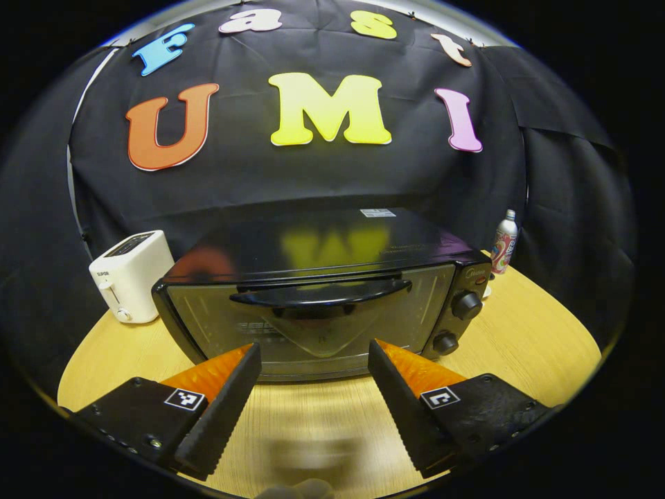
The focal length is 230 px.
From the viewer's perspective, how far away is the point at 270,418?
0.180m

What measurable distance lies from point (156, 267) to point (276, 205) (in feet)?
1.051

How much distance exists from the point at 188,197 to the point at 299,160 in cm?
29.7

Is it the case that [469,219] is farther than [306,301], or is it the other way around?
[469,219]

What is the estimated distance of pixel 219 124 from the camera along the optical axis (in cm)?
41.4

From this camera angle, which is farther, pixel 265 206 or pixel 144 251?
pixel 265 206

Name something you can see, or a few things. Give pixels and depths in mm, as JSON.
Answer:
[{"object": "electric oven", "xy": [319, 305], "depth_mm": 142}, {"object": "white toaster", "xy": [131, 275], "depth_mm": 253}]

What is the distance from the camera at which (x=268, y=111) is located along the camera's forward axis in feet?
1.429

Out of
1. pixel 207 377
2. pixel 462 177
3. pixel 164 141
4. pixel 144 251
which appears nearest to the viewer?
pixel 207 377

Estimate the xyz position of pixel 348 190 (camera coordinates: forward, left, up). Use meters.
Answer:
(0.543, -0.043, 0.171)

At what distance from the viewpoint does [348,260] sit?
17.8 centimetres

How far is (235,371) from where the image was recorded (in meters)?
0.095

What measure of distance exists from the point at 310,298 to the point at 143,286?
0.352 meters

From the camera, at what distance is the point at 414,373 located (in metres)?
0.095

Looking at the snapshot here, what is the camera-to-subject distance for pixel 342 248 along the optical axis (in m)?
0.202

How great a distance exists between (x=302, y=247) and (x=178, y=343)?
0.174m

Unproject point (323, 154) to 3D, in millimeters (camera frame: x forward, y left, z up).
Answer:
(501, 18, 268)

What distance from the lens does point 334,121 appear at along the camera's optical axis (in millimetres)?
482
